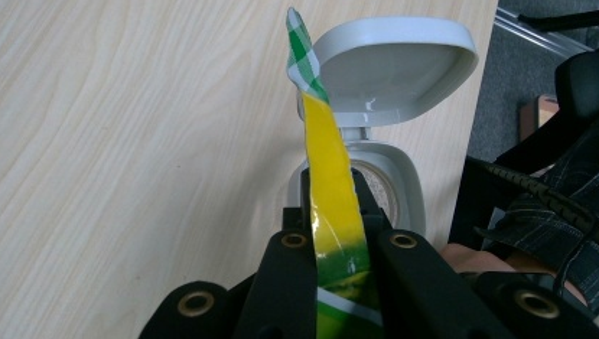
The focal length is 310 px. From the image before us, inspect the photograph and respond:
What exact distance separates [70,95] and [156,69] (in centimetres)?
7.4

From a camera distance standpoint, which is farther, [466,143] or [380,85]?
[466,143]

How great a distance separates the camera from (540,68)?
1.209 m

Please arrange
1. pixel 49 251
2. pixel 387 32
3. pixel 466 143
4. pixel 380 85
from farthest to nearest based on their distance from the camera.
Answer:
pixel 466 143, pixel 49 251, pixel 380 85, pixel 387 32

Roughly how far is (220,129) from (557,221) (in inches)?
11.14

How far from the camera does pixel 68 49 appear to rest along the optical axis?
0.894ft

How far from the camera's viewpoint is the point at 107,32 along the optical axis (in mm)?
281

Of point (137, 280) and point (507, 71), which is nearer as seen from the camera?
point (137, 280)

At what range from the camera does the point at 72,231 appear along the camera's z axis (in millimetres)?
242

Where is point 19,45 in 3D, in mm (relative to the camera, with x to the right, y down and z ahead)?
(-240, -107, 267)

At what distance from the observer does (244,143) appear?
27.8cm

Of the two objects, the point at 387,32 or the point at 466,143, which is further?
the point at 466,143

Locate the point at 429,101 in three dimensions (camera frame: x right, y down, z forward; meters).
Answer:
(0.069, -0.036, 0.165)

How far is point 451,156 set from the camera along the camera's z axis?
1.022 ft

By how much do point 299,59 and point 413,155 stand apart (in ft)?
0.784

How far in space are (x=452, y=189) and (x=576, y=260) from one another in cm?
10.7

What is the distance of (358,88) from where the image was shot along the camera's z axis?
15.9 centimetres

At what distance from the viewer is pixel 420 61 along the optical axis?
0.457 feet

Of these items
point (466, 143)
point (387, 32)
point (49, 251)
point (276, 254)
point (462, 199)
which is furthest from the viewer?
point (462, 199)

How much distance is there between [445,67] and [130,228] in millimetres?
247

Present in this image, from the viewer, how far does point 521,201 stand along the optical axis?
0.885ft

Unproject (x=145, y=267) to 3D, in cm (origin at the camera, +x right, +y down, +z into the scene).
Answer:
(-12.1, 7.7, 24.4)

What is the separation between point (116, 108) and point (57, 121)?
47 millimetres
